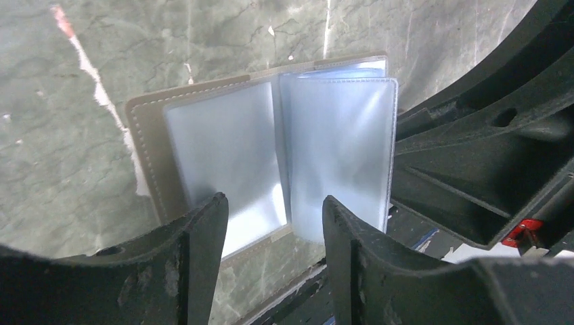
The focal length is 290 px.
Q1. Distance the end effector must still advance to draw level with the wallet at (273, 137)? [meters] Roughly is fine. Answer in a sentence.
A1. Along the tool axis, the wallet at (273, 137) sits beyond the tool tip by 0.04 m.

